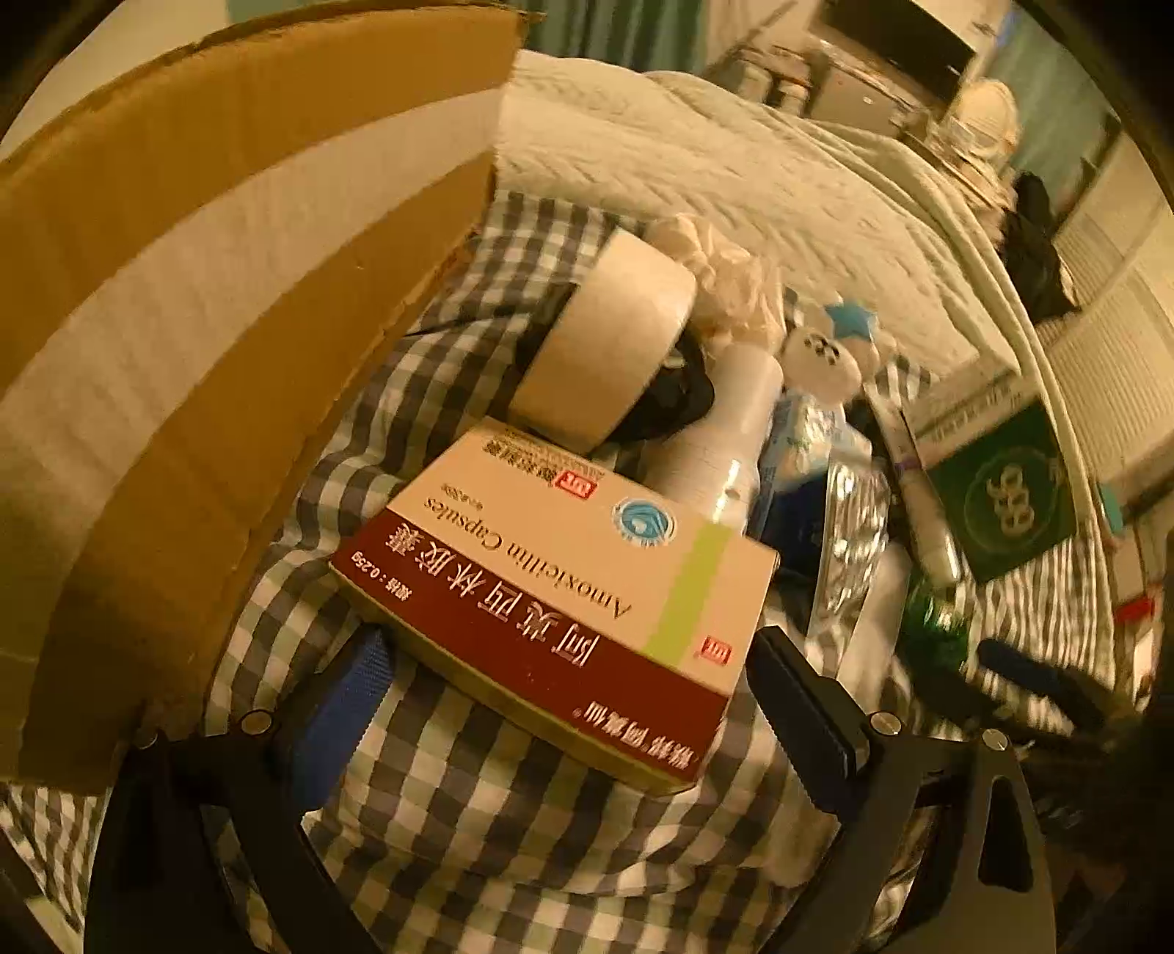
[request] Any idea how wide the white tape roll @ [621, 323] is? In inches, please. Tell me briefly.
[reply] The true width of the white tape roll @ [621, 323] is 1.2 in.
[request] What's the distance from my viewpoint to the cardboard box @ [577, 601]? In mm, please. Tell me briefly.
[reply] The cardboard box @ [577, 601] has a depth from the camera of 106 mm.
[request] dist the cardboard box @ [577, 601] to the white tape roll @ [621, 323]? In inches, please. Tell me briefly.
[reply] The cardboard box @ [577, 601] and the white tape roll @ [621, 323] sit about 2.9 in from each other.
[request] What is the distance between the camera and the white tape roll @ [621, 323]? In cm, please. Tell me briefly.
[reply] Looking through the camera, the white tape roll @ [621, 323] is about 11.8 cm away.
